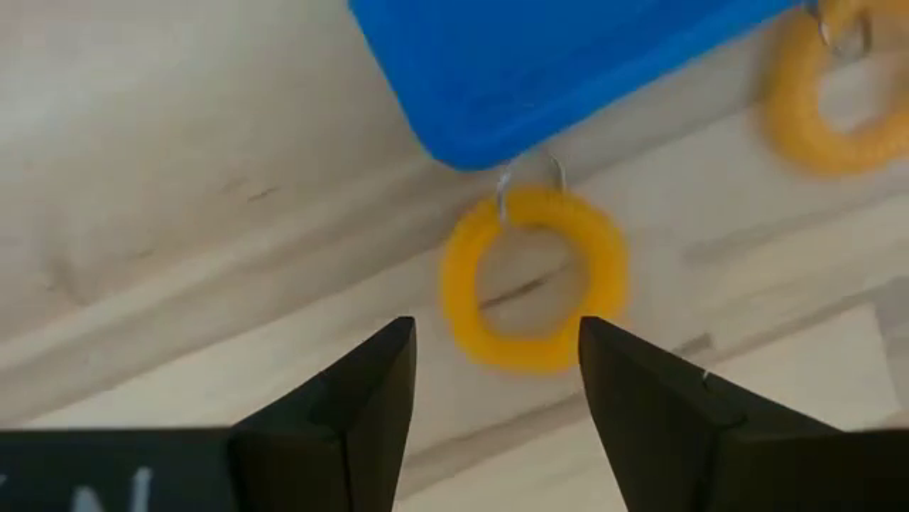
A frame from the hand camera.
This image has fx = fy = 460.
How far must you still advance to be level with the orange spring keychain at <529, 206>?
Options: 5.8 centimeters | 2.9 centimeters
2.9 centimeters
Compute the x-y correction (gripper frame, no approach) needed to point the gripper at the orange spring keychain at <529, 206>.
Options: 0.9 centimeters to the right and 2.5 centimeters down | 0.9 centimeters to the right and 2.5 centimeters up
0.9 centimeters to the right and 2.5 centimeters up
